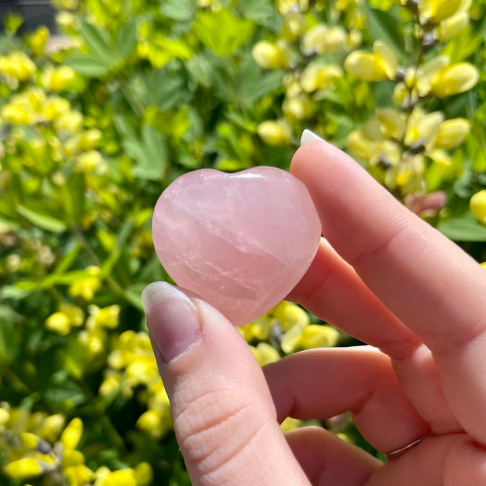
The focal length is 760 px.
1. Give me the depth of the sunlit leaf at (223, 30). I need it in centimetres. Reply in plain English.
The sunlit leaf at (223, 30) lies at roughly 40.5 cm from the camera.
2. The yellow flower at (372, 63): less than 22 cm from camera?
nope
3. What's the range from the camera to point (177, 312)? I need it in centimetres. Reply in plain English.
The camera sees point (177, 312) at a depth of 25.3 cm.
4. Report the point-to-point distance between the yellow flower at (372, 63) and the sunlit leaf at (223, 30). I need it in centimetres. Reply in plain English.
Going straight from the yellow flower at (372, 63) to the sunlit leaf at (223, 30) covers 10.5 cm.
